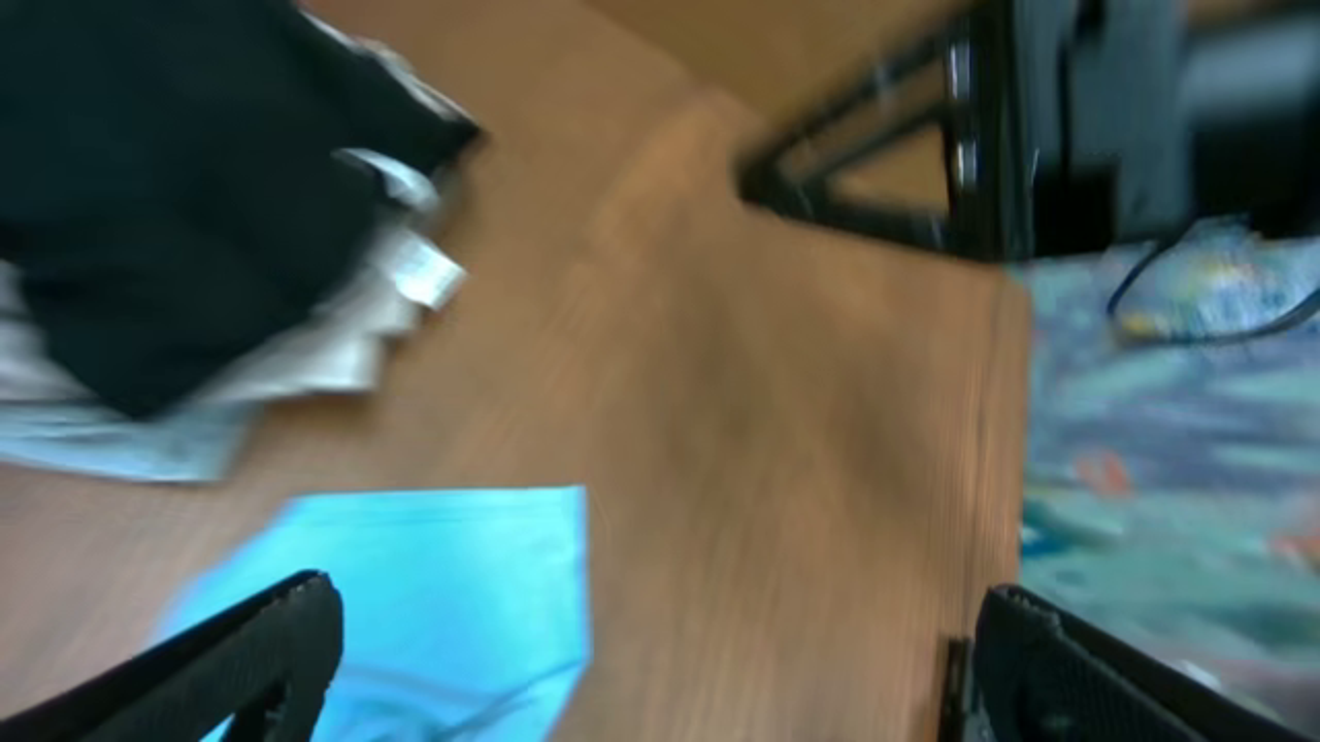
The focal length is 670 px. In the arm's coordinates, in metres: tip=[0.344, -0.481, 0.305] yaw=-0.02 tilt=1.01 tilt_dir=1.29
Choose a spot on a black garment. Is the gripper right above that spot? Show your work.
Black garment: pixel (190, 209)
Spot straight below the gripper: (433, 699)
Error right in the image: about -0.143 m
Error up in the image: about 0.181 m
Image right, in the arm's axes = (cos(yaw), sin(yaw)) = (cos(-0.02), sin(-0.02)) = (1.000, -0.020)
Image up, in the arm's axes = (-sin(yaw), cos(yaw)) = (0.020, 1.000)
Move = error right * image right + error up * image up = -0.143 * (1.000, -0.020) + 0.181 * (0.020, 1.000) = (-0.139, 0.184) m
Target = tip + move = (0.344, -0.481) + (-0.139, 0.184) = (0.205, -0.297) m
Length of the move = sqrt((-0.139)^2 + 0.184^2) = 0.231 m
Lined up (within 0.02 m)? 0.231 >= 0.02, so no
